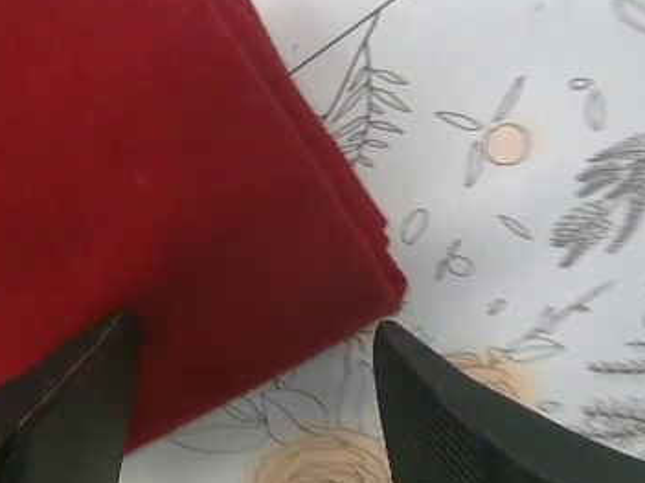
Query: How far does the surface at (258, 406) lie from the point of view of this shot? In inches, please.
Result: The depth is 7 inches.
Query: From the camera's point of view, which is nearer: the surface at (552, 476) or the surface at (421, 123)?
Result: The surface at (552, 476), I think.
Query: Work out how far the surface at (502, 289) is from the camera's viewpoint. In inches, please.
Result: It's roughly 7 inches from the lens.
